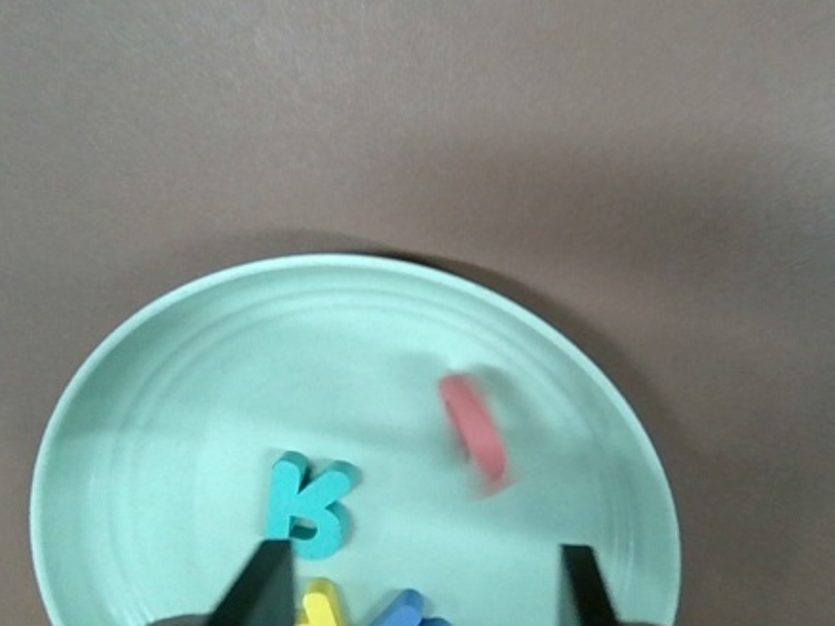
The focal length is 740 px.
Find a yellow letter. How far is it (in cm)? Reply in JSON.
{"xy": [318, 625], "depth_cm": 24.9}
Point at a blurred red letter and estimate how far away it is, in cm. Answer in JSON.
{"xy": [474, 429], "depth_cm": 23.0}
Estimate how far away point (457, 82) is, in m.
0.211
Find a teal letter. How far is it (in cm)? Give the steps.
Location: (310, 503)
Opposite edges: (270, 499), (344, 514)
Size in the image = sqrt((344 - 270)^2 + (514 - 499)^2) = 76 px
Actual size ≈ 2.4 cm
Depth = focal length * actual size / size in the image = 740 * 2.4 / 76 = 23.4 cm
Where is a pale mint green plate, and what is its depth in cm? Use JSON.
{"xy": [162, 429], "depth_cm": 23.4}
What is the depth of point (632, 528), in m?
0.227
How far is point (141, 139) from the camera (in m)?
0.220
